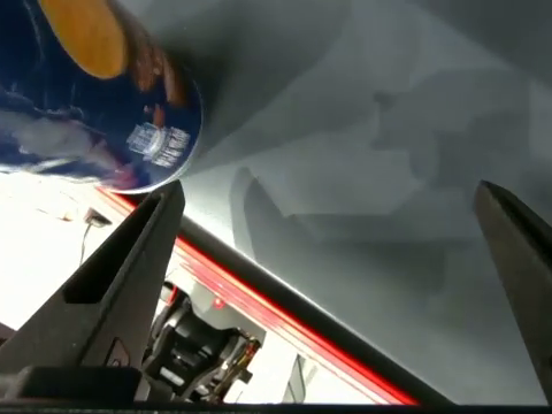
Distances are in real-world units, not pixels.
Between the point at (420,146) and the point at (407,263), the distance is 5 cm.
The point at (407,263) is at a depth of 16 cm.
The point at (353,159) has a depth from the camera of 17 cm.
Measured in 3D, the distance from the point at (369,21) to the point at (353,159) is 6 cm.
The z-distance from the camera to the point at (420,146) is 17 cm.
